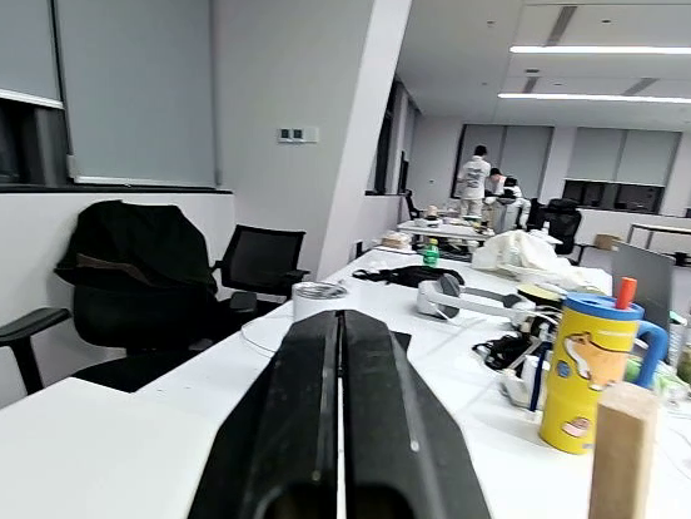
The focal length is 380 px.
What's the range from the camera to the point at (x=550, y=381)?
Roughly 51.9 cm.
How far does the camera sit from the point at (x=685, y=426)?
The camera is 58.9 cm from the point at (x=685, y=426).
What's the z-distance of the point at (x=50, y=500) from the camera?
Maybe 34.5 cm.
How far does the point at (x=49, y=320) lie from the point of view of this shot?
Its depth is about 100.9 cm.
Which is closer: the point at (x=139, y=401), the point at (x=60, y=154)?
Closer: the point at (x=139, y=401)
